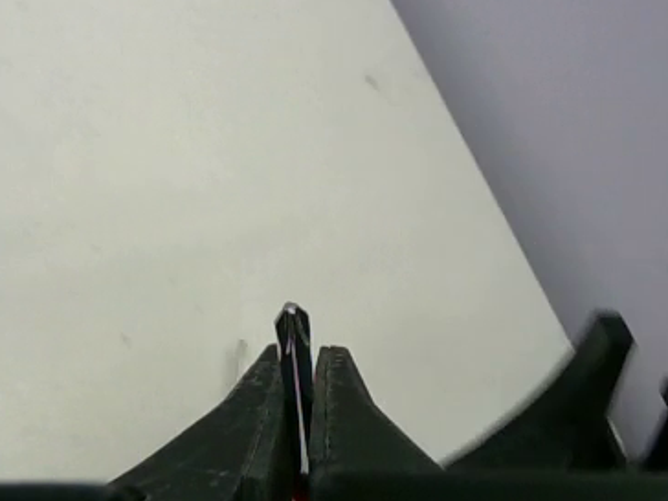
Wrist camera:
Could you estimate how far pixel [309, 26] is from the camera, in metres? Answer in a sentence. The depth of pixel [309, 26] is 0.749 m.
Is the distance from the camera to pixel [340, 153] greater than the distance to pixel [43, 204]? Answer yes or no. Yes
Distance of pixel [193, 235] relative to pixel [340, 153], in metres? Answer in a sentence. The direct distance between pixel [340, 153] and pixel [193, 235] works out to 0.201 m.
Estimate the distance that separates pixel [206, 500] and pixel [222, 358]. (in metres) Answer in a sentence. Between pixel [206, 500] and pixel [222, 358], the distance is 0.446 m.
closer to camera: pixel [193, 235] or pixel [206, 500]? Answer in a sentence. Checking pixel [193, 235] against pixel [206, 500], the one with less depth is pixel [206, 500].
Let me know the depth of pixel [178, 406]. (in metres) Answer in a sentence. The picture puts pixel [178, 406] at a depth of 0.472 m.
